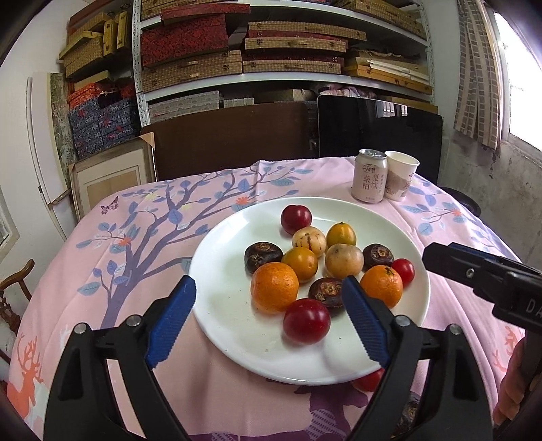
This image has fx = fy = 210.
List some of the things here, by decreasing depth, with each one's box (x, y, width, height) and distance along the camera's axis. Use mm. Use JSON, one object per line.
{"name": "picture frame", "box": [70, 132, 87, 90], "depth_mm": 898}
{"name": "beverage can", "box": [352, 149, 36, 54], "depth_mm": 321}
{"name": "paper cup", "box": [384, 151, 36, 50], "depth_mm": 309}
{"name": "red cherry tomato", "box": [280, 205, 32, 30], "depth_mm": 264}
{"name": "beige round fruit", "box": [326, 222, 31, 25], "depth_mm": 228}
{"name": "beige round fruit", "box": [292, 226, 35, 32], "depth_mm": 223}
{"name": "dark brown mushroom", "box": [244, 242, 39, 32], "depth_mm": 222}
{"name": "dark brown mushroom", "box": [363, 244, 32, 27], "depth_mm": 208}
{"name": "orange fruit", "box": [281, 247, 37, 36], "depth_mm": 197}
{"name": "beige round fruit", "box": [325, 244, 39, 36], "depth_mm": 193}
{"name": "white plate", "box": [189, 197, 241, 188], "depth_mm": 184}
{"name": "red cherry tomato", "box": [391, 258, 24, 30], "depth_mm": 177}
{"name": "dark brown mushroom", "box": [308, 277, 35, 32], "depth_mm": 176}
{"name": "orange fruit", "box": [250, 262, 49, 51], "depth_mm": 163}
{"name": "orange fruit", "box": [360, 265, 43, 44], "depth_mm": 159}
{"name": "red cherry tomato", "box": [283, 299, 48, 45], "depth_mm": 140}
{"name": "red cherry tomato", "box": [351, 368, 34, 24], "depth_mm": 107}

